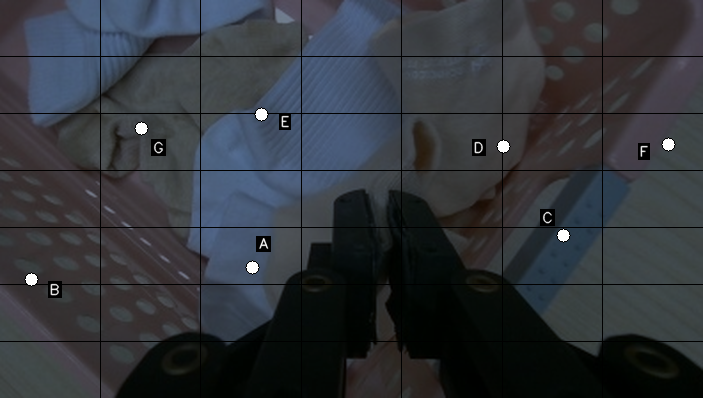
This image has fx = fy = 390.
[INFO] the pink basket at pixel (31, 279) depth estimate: 12.3 centimeters
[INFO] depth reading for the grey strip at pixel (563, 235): 11.0 centimeters
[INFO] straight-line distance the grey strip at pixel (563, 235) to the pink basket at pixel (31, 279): 16.6 centimeters
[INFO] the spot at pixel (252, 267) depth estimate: 17.6 centimeters
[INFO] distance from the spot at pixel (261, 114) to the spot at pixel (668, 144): 20.2 centimeters
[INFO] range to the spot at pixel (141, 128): 18.2 centimeters
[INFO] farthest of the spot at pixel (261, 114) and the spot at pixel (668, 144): the spot at pixel (668, 144)
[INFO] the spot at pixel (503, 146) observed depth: 17.0 centimeters
